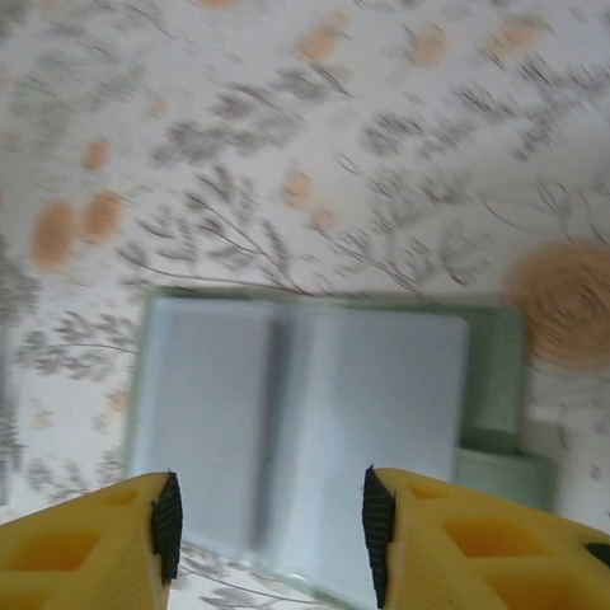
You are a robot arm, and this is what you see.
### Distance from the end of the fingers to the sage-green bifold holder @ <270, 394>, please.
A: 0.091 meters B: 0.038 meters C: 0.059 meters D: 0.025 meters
A

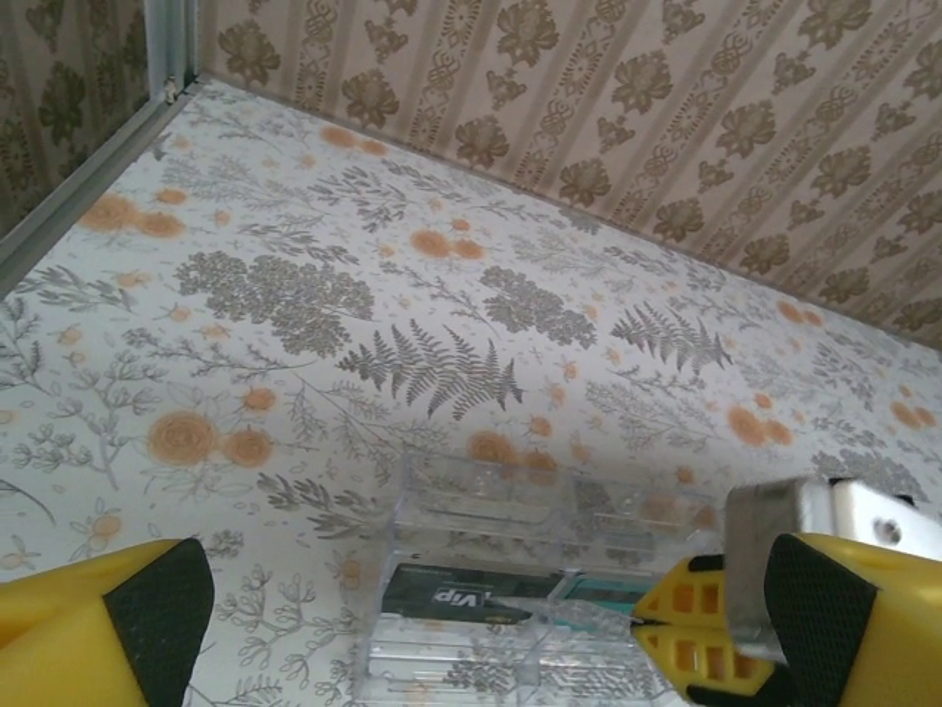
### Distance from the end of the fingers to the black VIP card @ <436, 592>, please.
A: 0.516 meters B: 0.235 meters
B

